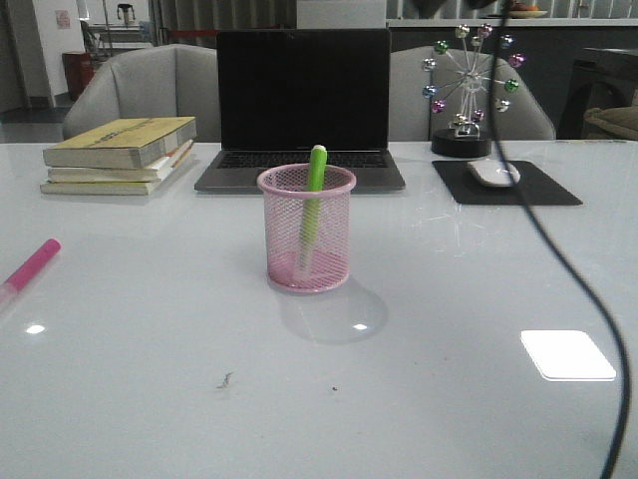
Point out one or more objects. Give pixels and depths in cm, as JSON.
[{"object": "pink highlighter pen", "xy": [17, 279], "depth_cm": 44.4}, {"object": "middle white book", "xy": [158, 171], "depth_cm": 70.2}, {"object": "olive cushion seat", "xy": [622, 122], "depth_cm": 155.3}, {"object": "pink mesh pen holder", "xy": [308, 237], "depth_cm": 42.9}, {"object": "grey laptop", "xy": [288, 97], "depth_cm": 86.7}]
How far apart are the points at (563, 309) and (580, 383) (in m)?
0.098
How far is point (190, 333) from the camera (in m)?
0.395
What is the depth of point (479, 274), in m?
0.475
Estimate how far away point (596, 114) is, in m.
1.672
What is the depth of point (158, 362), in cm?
36.4
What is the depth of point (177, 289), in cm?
45.8
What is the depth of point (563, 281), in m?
0.466
